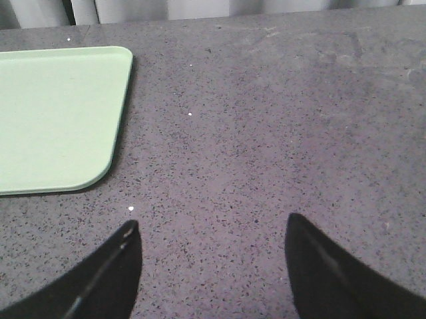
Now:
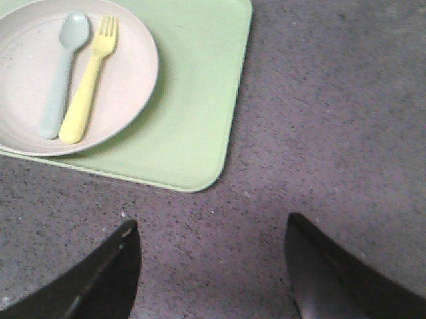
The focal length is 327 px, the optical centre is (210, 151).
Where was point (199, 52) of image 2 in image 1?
[90, 92]
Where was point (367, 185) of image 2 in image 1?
[245, 150]
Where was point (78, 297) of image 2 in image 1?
on the gripper
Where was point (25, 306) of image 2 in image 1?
on the gripper
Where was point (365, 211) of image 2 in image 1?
[246, 169]
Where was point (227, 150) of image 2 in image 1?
[118, 152]
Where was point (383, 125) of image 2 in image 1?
[251, 108]
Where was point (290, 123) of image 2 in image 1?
[173, 122]
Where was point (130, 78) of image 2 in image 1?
[27, 119]
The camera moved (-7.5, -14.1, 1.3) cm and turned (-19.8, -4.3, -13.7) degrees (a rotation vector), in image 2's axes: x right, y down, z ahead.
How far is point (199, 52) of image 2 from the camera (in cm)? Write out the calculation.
Match in image 1: (90, 92)
Lens distortion: small
With the camera's turn undone = (90, 92) rotated by (19.8, 4.3, 13.7) degrees = (135, -63)
Parallax in y = -63 - 52 = -115 px
Pixels from centre = -63 - 151 = -214 px
Depth = (focal length * move down - pixels from centre * move ahead) / parallax = (327 * (-14.1) - (-214) * 1.3) / (-115) = (-4610.7 - (-278.2)) / (-115) = -4332.5 / (-115) = 37.7 cm
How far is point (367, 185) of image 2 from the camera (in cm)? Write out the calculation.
Match in image 1: (245, 150)
Lens distortion: small
With the camera's turn undone = (245, 150) rotated by (19.8, 4.3, 13.7) degrees = (286, 45)
Parallax in y = 45 - 185 = -140 px
Pixels from centre = 45 - 151 = -106 px
Depth = (focal length * move down - pixels from centre * move ahead) / parallax = (327 * (-14.1) - (-106) * 1.3) / (-140) = (-4610.7 - (-137.8)) / (-140) = -4472.9 / (-140) = 31.9 cm
